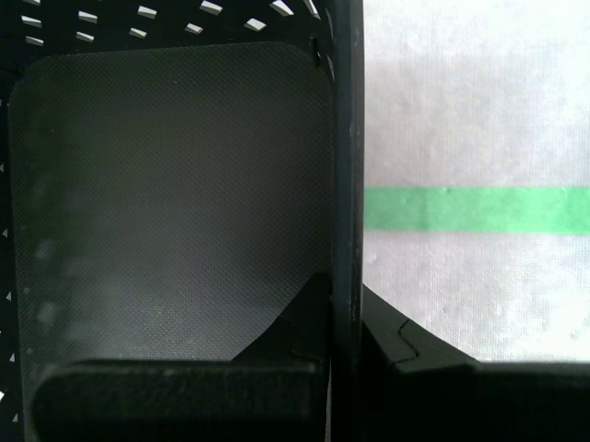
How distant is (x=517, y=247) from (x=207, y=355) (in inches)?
5.62

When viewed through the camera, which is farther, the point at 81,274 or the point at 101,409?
the point at 81,274

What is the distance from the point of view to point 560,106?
0.467 ft

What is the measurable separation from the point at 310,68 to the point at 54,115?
0.413 ft

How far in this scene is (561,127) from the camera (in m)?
0.142

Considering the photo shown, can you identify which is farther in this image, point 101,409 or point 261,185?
point 261,185

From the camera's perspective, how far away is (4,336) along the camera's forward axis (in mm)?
175

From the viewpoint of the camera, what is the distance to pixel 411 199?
15.5 cm

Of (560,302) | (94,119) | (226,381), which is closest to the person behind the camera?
(226,381)

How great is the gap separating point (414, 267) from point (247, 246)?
7.3 cm

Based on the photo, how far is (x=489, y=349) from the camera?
0.494 ft

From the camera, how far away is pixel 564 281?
5.67 inches

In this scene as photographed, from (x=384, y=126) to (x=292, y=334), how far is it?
0.383 feet

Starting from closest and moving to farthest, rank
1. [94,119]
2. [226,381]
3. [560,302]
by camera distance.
[226,381] < [560,302] < [94,119]

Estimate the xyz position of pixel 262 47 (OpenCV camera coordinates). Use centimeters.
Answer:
(-1.6, -7.3, 14.7)

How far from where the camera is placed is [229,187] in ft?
0.507

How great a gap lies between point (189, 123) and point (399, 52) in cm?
9.7

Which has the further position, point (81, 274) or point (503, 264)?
point (81, 274)

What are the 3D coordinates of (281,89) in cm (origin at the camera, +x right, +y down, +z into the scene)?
(-0.8, -5.5, 14.7)

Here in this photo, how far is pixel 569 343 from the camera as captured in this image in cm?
14.5

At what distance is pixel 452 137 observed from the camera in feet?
0.495

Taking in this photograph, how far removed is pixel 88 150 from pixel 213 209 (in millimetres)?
69

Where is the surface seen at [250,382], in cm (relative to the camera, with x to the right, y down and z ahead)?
(-0.5, 1.5, 3.4)
